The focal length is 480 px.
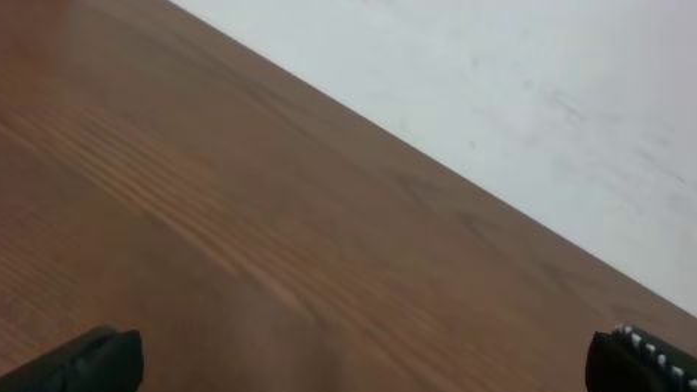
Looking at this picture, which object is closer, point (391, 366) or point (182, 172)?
point (391, 366)

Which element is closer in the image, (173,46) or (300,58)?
(173,46)

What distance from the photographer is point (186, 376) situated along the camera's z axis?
0.263 metres

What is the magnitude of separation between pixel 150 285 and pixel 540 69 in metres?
0.469

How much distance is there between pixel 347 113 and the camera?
62.4 cm

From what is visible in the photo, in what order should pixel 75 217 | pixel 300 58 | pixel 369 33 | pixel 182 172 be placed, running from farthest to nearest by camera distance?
pixel 300 58 → pixel 369 33 → pixel 182 172 → pixel 75 217

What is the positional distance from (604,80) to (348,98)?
1.009 feet

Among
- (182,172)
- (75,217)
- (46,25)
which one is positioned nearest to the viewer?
(75,217)

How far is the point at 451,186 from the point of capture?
59.3cm

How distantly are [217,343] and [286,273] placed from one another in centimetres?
8.0

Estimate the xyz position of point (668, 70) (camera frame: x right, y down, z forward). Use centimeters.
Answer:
(35.1, -13.8, 50.7)

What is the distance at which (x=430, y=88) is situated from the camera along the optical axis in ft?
1.950

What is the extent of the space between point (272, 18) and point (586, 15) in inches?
14.74

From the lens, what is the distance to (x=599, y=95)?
0.539 m

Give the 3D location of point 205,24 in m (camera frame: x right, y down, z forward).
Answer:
(-0.189, -0.228, 0.643)

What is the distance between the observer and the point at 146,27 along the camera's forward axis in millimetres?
561

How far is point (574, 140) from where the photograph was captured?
1.863ft

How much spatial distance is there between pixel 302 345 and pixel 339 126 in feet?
1.062

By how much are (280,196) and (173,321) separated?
161 millimetres

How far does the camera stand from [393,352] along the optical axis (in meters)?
0.339

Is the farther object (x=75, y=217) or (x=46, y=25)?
(x=46, y=25)

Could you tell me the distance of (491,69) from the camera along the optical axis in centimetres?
56.3

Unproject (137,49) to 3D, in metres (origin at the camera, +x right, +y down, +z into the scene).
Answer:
(-0.222, -0.154, 0.512)
